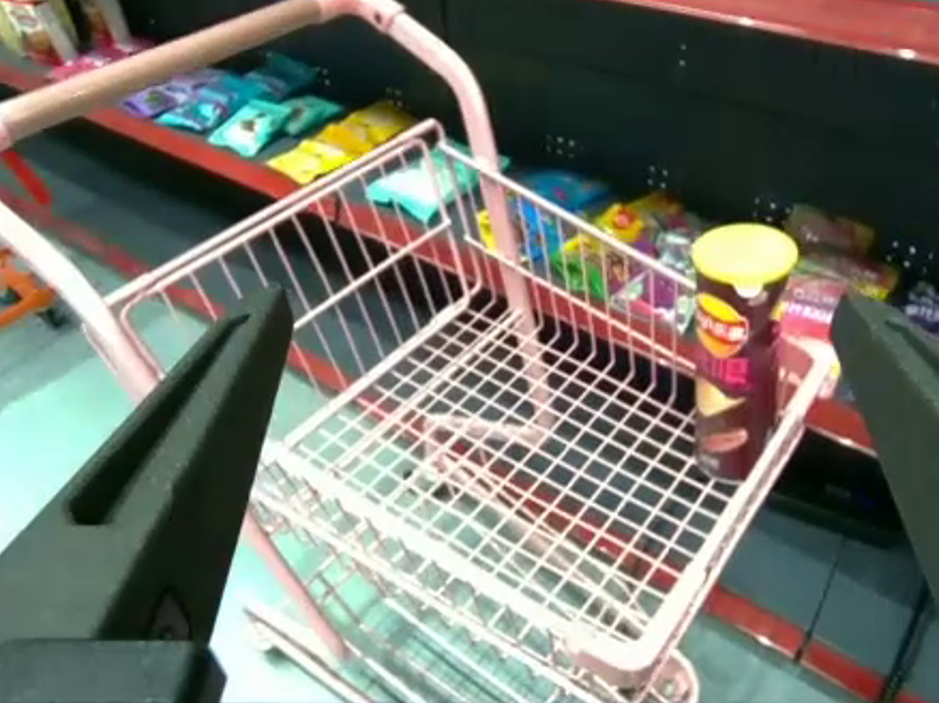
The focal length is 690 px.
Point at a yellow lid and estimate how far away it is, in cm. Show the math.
Location: (744, 256)
Edge pixels: (693, 255), (796, 255)
Apparent size = 796 - 693 = 103 px
Physical size ~ 6.6 cm
Distance from the camera = focal length * physical size / apparent size = 690 * 6.6 / 103 = 44.2 cm
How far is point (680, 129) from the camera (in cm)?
98.7
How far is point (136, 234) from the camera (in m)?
1.792
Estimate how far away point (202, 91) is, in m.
1.285
